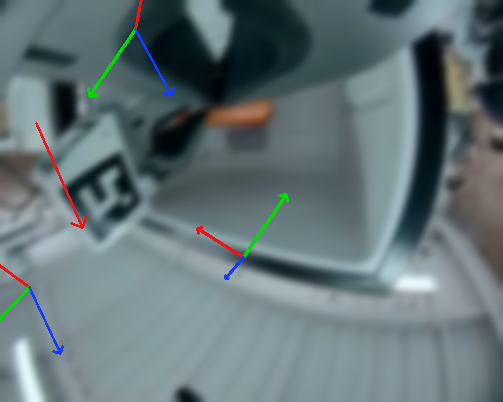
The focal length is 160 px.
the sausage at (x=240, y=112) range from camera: 17.8 centimeters
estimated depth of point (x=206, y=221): 16.7 centimeters
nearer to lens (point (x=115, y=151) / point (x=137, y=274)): Point (x=115, y=151)
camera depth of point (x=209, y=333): 135.2 centimeters
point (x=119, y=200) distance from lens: 9.5 centimeters
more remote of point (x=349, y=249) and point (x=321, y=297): Point (x=321, y=297)
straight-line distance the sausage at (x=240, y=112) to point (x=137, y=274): 268.6 centimeters
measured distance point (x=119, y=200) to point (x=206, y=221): 9.0 centimeters
